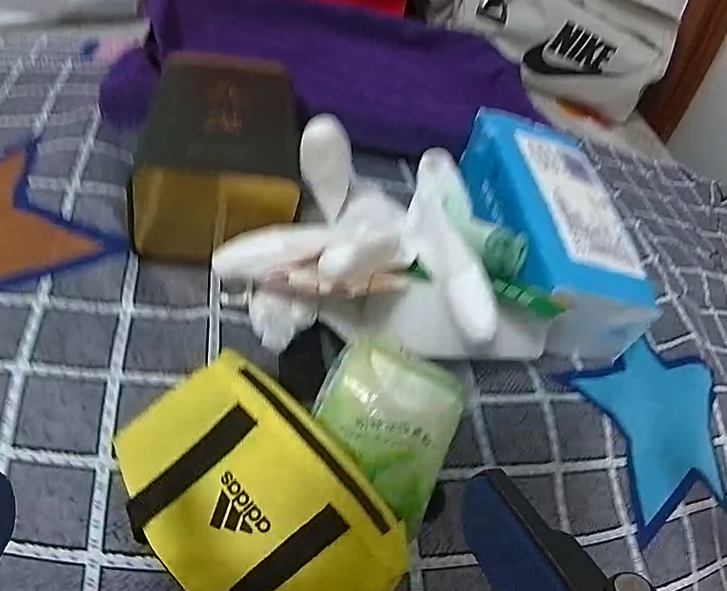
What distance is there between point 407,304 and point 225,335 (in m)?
0.09

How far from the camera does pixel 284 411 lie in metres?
0.18

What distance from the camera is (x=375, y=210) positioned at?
259 millimetres

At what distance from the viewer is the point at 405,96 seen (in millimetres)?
444

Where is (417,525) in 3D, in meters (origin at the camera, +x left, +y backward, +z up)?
(-0.024, -0.194, -0.087)

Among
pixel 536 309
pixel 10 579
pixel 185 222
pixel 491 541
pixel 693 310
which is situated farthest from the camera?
pixel 693 310

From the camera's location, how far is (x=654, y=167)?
562mm

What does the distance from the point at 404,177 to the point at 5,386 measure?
28.1cm

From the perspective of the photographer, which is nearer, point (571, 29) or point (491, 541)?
point (491, 541)

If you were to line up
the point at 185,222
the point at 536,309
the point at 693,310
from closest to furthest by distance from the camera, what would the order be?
the point at 536,309
the point at 185,222
the point at 693,310

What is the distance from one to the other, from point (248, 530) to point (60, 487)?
7.9 centimetres

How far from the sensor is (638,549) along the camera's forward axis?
0.775 feet

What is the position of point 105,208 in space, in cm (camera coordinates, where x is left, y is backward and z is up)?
(13.7, -26.3, 4.9)

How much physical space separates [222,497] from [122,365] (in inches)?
3.31

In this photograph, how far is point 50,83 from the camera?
33.0 cm

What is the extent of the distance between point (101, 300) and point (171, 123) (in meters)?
0.09

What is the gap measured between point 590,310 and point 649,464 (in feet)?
0.33

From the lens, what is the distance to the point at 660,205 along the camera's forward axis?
19.77 inches

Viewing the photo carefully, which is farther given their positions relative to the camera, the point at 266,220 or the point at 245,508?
the point at 266,220

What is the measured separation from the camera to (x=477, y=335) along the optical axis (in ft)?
0.64

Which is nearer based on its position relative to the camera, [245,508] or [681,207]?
[245,508]

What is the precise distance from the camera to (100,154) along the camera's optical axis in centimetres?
28.7

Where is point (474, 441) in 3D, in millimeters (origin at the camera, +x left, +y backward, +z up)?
(-55, -248, -68)
